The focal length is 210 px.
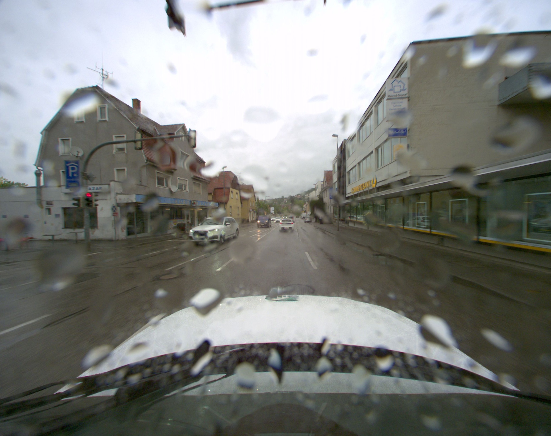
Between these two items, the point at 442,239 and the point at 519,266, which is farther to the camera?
the point at 442,239

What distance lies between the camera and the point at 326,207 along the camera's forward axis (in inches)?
1891

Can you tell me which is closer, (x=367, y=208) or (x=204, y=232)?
(x=204, y=232)

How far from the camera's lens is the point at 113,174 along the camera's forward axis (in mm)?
18252

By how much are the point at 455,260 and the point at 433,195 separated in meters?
5.80

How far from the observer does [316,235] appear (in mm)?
18340

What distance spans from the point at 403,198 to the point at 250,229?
20.7 m

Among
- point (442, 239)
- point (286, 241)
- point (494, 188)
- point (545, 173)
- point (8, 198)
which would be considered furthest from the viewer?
point (8, 198)

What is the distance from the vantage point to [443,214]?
10515 millimetres

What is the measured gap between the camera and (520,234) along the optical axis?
671 centimetres

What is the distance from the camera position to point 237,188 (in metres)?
43.8

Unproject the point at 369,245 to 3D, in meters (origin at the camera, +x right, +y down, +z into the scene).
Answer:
(4.67, 1.47, 10.66)

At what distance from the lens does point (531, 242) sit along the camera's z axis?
6.44 meters

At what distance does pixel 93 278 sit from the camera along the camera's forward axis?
18.2 feet

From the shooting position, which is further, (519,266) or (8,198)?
(8,198)

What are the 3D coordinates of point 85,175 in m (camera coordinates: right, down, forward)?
(-10.36, -2.19, 11.04)

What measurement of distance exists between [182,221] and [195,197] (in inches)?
170

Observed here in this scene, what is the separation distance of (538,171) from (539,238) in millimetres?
2515

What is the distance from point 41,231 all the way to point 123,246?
932 cm

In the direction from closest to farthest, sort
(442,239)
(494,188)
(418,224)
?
(494,188) → (442,239) → (418,224)

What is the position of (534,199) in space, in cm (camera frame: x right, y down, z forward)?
(783, -53, 633)

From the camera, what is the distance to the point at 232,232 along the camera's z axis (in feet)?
47.6

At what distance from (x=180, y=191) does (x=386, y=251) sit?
2172cm
